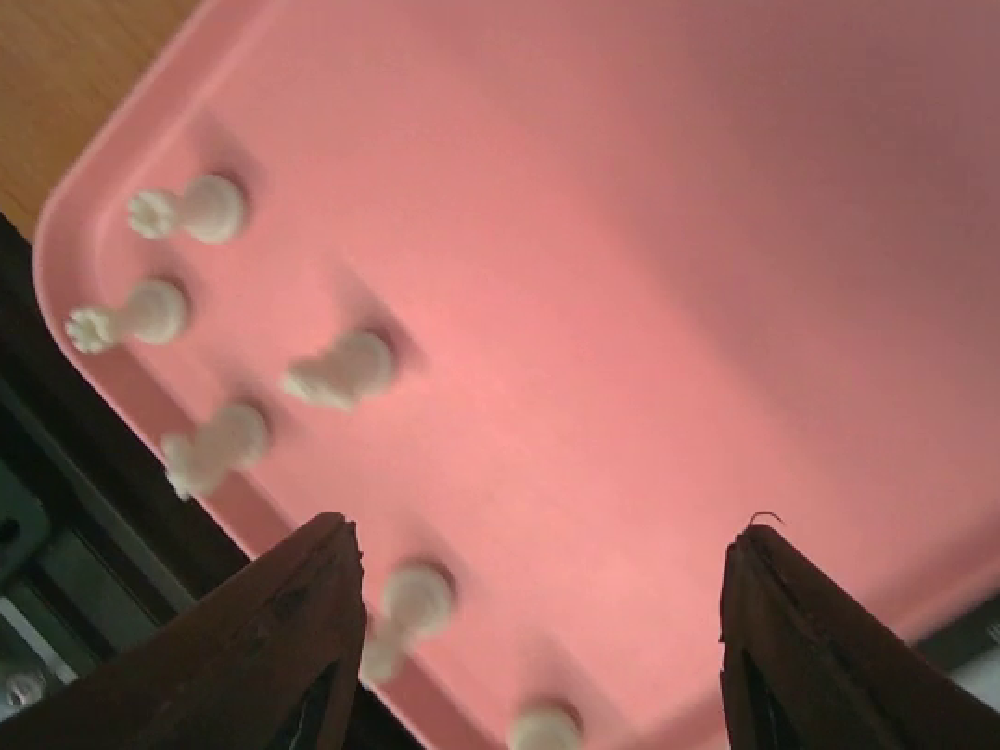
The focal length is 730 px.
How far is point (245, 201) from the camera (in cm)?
18.9
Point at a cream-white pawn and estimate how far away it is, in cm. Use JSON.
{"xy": [154, 314], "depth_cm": 19.1}
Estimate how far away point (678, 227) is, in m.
0.171
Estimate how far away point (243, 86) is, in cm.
18.4
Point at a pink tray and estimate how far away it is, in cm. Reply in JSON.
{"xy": [718, 173], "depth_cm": 16.7}
